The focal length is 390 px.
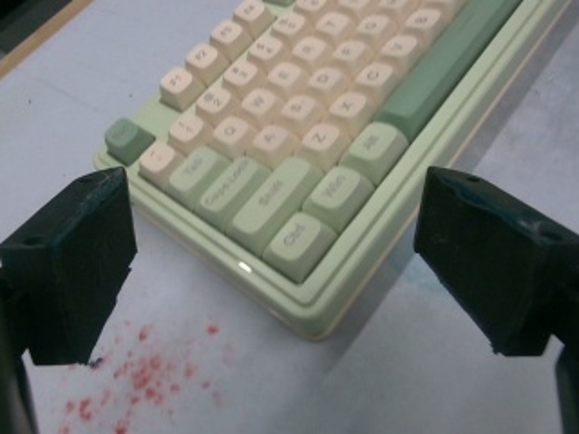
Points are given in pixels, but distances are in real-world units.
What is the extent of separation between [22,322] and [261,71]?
5.96 inches

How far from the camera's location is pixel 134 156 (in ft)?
0.587

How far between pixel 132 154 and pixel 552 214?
0.172 metres

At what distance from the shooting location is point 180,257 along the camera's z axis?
0.180 m

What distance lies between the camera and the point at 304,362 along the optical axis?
14.1 cm

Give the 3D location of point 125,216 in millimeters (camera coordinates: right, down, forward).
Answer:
(-42, 0, 97)

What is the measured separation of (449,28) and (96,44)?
28.1 centimetres

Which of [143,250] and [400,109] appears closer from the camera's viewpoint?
[400,109]

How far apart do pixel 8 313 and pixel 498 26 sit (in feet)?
0.662

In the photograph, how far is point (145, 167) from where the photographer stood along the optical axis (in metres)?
0.166

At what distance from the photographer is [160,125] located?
18.9cm

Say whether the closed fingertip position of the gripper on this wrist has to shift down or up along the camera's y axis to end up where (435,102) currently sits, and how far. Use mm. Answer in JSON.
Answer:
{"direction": "up", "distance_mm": 41}

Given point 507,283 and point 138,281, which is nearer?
point 507,283

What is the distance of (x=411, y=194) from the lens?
147 mm

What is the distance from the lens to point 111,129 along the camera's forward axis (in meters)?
0.180

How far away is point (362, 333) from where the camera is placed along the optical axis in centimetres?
14.2

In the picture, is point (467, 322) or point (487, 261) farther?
point (467, 322)

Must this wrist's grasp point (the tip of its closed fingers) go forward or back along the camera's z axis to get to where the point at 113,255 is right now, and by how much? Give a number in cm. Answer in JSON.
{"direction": "back", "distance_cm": 1.8}

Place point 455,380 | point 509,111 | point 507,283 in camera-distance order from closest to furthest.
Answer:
point 507,283
point 455,380
point 509,111

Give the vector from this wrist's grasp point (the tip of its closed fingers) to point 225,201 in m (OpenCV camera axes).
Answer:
(-0.020, -0.001, 0.042)

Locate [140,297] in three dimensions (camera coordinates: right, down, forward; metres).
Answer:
(-0.068, 0.037, 0.173)

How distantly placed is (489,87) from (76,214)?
15.9cm

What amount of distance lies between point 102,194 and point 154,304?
0.094 m

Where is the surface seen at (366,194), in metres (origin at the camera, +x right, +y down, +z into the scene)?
(0.027, -0.008, 0.145)

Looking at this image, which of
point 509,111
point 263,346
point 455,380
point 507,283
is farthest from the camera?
point 509,111

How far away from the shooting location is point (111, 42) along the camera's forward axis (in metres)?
0.314

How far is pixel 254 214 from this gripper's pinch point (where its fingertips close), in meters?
0.038
